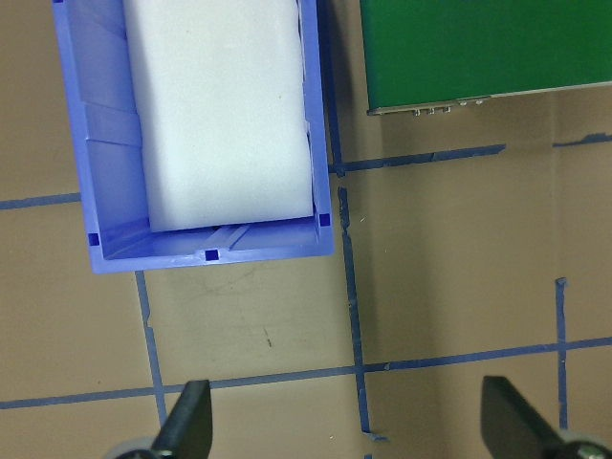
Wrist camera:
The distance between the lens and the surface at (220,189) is 46.2 cm.
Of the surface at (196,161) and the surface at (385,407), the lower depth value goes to the surface at (196,161).
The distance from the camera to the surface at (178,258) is 37.1 cm.
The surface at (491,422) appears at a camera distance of 13.3 cm.
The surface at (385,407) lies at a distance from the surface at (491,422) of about 43.4 cm.
